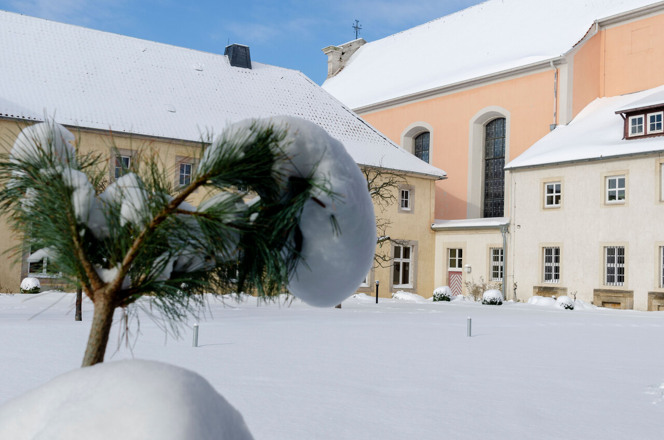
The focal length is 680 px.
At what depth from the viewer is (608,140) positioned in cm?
2450

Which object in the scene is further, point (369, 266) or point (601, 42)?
point (601, 42)

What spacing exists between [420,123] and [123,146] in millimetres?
17784

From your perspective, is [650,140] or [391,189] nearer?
[650,140]

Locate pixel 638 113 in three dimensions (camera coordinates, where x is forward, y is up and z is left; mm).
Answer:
(24016, 3768, -10828)

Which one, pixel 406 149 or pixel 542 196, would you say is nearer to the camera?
pixel 542 196

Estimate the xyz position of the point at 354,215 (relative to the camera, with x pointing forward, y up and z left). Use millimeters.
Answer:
(1952, 14, -65)

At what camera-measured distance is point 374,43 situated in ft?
140

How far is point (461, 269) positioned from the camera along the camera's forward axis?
2834cm

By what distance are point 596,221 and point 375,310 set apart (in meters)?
10.1

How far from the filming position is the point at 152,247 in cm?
181

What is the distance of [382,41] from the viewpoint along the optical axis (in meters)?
41.9

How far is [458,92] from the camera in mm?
32219

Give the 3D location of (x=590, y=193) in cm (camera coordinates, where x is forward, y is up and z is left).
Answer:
(2455, 97, -934)

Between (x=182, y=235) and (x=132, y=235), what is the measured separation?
13cm

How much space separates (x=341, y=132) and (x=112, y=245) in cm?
2556

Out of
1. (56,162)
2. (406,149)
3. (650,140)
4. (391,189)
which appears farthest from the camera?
(406,149)

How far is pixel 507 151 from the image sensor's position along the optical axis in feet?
97.9

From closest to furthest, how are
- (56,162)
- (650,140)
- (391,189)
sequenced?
(56,162) → (650,140) → (391,189)

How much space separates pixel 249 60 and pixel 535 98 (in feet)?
39.9

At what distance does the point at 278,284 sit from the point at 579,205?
80.7 ft

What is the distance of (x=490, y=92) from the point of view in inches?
1217

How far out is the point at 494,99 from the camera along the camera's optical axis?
101ft
